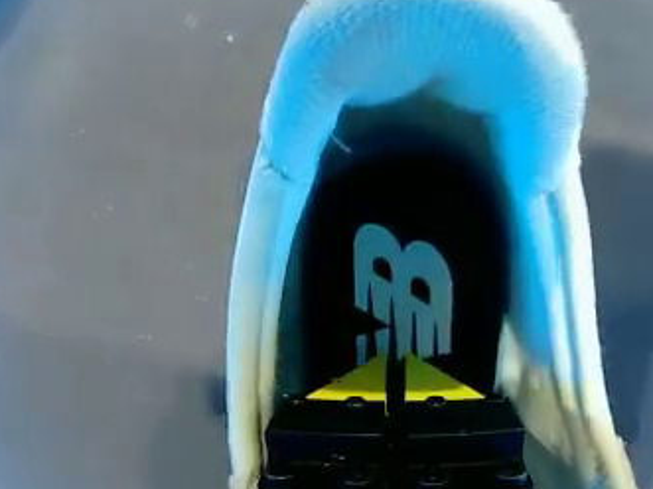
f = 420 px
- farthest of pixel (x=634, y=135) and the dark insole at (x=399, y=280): pixel (x=634, y=135)
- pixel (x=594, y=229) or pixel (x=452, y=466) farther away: pixel (x=594, y=229)
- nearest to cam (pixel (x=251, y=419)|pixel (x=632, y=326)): pixel (x=251, y=419)
